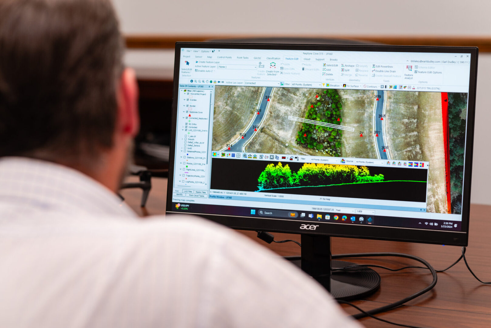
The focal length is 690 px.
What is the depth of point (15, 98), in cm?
79.6
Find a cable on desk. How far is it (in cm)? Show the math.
Location: (402, 300)
Endpoints: (332, 257), (435, 284)
Span in the image = sqrt((435 - 332)^2 + (284 - 257)^2) = 106 px
True span ≈ 17.7 cm
Distance = focal length * true span / span in the image = 690 * 17.7 / 106 = 115.2 cm
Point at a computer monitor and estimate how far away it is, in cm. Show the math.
Location: (326, 141)
Endpoints: (174, 131), (471, 151)
Span in the image = sqrt((471 - 174)^2 + (151 - 131)^2) = 298 px
True span ≈ 52.0 cm
Distance = focal length * true span / span in the image = 690 * 52.0 / 298 = 120.4 cm
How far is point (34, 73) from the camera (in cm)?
79.1
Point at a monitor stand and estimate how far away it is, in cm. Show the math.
Location: (334, 279)
Endpoints: (302, 248), (370, 293)
Span in the image = sqrt((370 - 302)^2 + (293 - 248)^2) = 82 px
True span ≈ 14.8 cm
Distance = focal length * true span / span in the image = 690 * 14.8 / 82 = 124.5 cm
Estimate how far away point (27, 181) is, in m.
0.79
